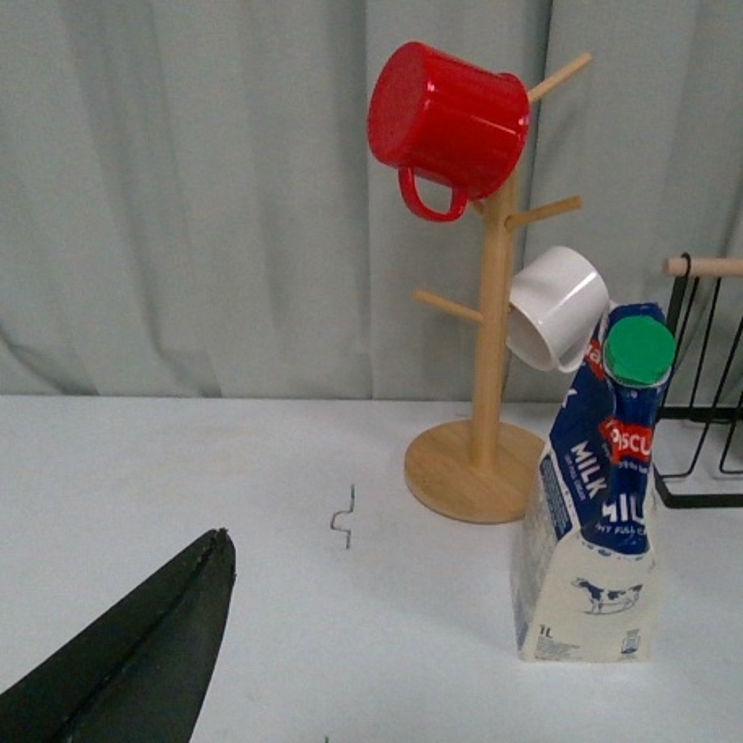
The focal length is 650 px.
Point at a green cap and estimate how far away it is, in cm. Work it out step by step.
Position in the image: (639, 342)
Edge pixels: (605, 351), (673, 351)
Size in pixels = 673 - 605 = 68 px
True size ~ 3.0 cm
Distance = focal length * true size / size in pixels = 650 * 3.0 / 68 = 28.7 cm
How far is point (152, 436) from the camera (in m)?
0.569
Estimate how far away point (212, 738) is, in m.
0.337
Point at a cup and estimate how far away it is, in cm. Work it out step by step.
Position in the image: (447, 121)
Edge pixels: (415, 213), (467, 64)
Size in pixels = sqrt((467 - 415)**2 + (213 - 64)**2) = 158 px
True size ~ 8.3 cm
Distance = focal length * true size / size in pixels = 650 * 8.3 / 158 = 34.1 cm
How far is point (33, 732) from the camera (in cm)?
6.1
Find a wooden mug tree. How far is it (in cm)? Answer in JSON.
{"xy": [469, 467], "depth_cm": 51.8}
